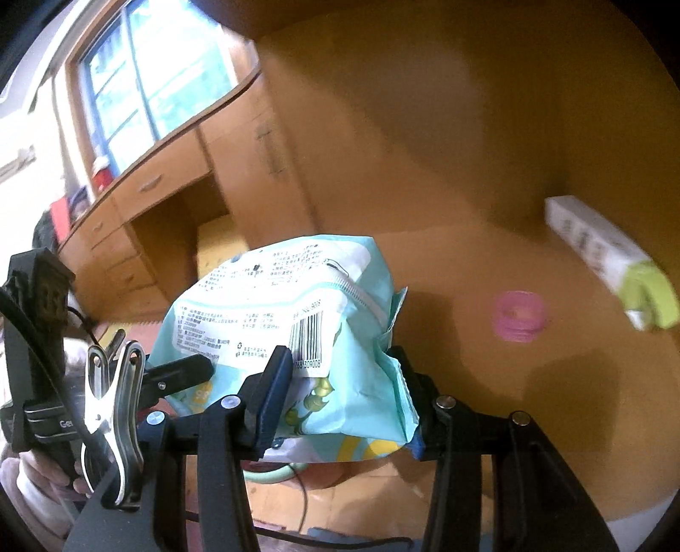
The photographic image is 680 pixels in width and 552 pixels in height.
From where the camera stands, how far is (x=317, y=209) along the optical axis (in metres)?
0.358

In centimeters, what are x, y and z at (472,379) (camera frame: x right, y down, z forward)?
(9.4, 6.6, 16.0)

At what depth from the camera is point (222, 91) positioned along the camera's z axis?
0.988 metres

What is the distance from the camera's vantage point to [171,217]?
3.699 feet

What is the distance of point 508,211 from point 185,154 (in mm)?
872

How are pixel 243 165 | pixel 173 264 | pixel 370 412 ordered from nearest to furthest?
1. pixel 370 412
2. pixel 243 165
3. pixel 173 264

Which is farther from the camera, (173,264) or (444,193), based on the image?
(173,264)

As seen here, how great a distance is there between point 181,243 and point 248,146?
866 millimetres

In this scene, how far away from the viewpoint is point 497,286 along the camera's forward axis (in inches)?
8.63

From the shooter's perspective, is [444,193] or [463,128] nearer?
[463,128]

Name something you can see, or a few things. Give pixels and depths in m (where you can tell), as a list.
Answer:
- pink cap (519, 316): 0.184 m
- white box (595, 251)
- wooden tabletop (453, 283): 0.241 m

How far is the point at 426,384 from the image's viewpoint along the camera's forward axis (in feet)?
0.282

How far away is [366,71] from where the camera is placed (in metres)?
0.231

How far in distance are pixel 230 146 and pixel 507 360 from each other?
0.766 meters

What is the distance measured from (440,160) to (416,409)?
0.308m

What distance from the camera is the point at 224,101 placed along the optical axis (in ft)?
1.719

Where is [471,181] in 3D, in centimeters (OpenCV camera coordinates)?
(17.4, -13.7, 29.4)

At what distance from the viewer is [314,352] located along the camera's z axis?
0.344 feet
